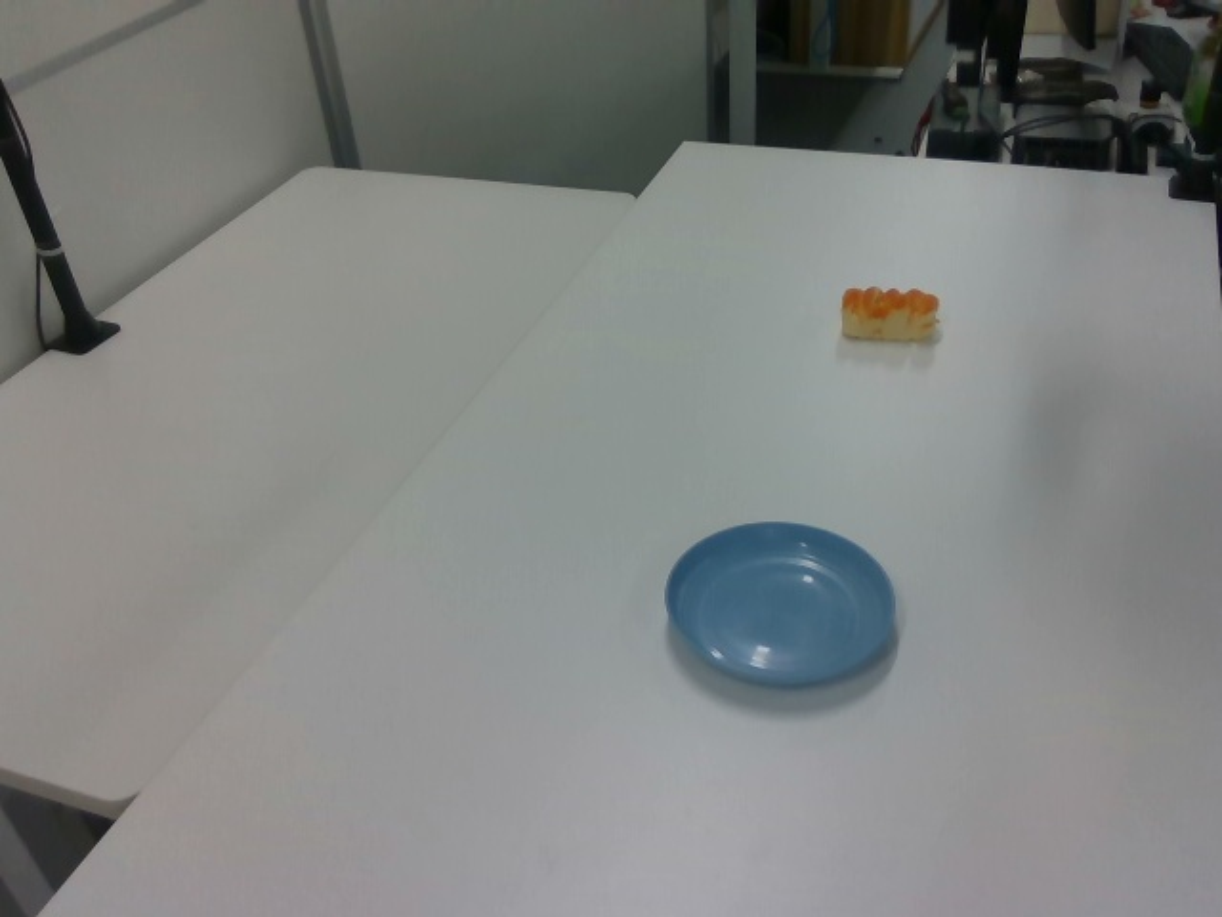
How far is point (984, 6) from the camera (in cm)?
107.2
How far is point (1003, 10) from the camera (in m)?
1.131
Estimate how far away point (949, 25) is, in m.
1.049
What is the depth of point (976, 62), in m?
1.077
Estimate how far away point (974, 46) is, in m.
1.070
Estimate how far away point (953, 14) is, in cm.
104.4
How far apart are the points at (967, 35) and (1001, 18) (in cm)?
11.8
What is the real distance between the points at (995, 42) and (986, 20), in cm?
9.6
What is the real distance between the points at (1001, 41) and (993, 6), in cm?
9.3
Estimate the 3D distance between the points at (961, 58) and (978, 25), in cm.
3.1
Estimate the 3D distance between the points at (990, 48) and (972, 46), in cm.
10.5
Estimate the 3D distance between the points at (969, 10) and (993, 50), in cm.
13.4
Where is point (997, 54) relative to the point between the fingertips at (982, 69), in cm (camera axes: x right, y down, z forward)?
2.4, -2.4, 2.7
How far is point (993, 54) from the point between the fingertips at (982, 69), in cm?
4.4
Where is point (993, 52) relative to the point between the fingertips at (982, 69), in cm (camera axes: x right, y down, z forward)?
2.0, -2.7, 2.8
